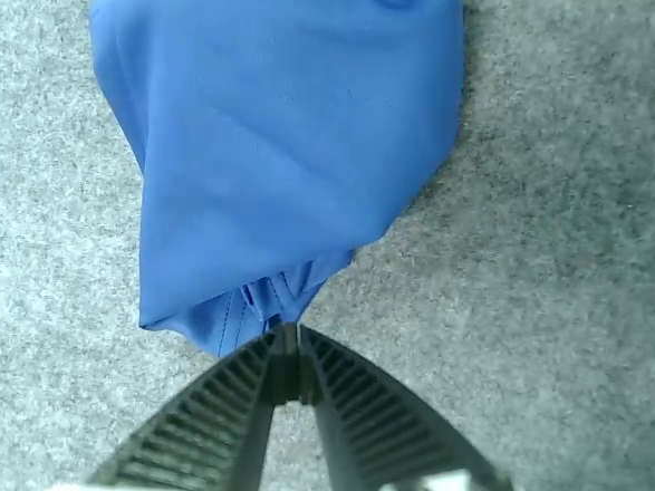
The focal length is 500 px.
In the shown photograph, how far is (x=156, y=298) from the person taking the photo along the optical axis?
0.209m

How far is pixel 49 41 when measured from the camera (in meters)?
0.246

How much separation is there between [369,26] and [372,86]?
0.018 metres

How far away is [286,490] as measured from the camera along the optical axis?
0.783 feet

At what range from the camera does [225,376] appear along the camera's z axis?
110 mm

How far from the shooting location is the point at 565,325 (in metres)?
0.211

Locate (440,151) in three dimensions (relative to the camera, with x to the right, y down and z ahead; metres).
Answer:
(0.042, -0.035, 0.186)

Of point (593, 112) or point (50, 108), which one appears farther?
point (50, 108)

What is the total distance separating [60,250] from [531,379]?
230 millimetres

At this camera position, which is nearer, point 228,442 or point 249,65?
point 228,442

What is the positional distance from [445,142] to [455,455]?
13.0cm

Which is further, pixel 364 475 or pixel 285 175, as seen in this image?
pixel 285 175

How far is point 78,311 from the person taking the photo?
0.831 ft

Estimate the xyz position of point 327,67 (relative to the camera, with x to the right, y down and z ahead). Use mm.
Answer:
(0, -56, 160)

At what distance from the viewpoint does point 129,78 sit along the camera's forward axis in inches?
7.57

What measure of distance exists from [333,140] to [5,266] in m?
0.197

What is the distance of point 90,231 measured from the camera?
9.82 inches

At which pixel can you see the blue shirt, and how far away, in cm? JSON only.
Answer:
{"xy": [285, 150], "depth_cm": 17.0}
